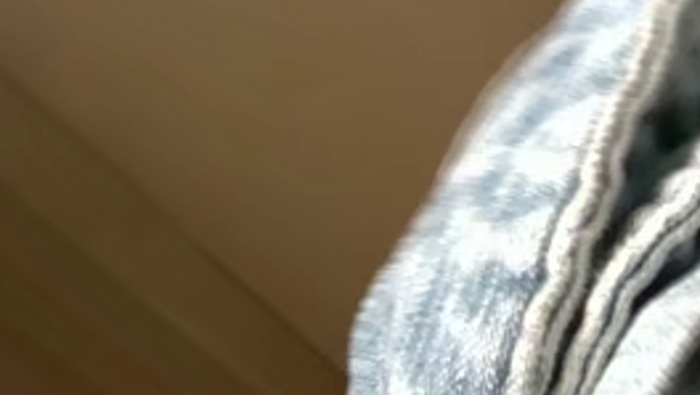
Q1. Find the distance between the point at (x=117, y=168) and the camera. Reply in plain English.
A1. Close to 51.8cm.

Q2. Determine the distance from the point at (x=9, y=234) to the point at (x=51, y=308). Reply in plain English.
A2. It's about 4.9cm.

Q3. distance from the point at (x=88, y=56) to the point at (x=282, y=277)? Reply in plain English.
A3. Roughly 16.7cm in a straight line.

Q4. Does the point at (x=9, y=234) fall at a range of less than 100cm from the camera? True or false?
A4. true

